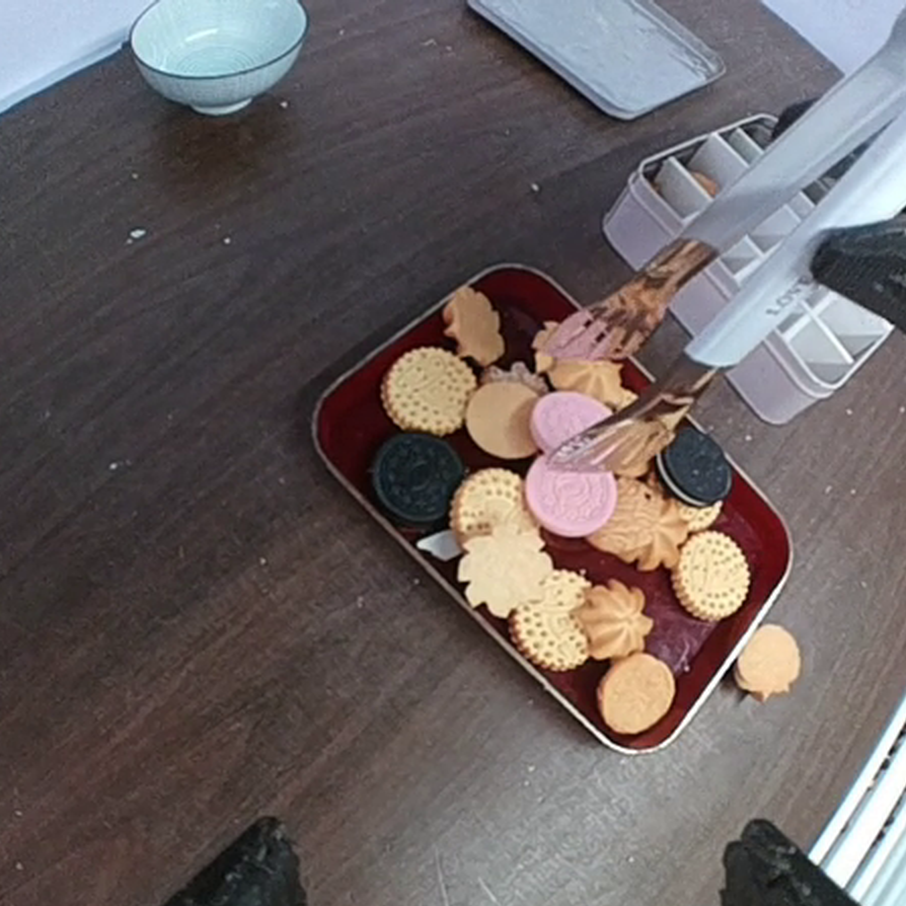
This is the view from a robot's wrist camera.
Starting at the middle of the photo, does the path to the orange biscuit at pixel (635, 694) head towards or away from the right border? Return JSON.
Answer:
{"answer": "towards"}
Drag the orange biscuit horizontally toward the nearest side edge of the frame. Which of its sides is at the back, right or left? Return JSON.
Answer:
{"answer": "left"}
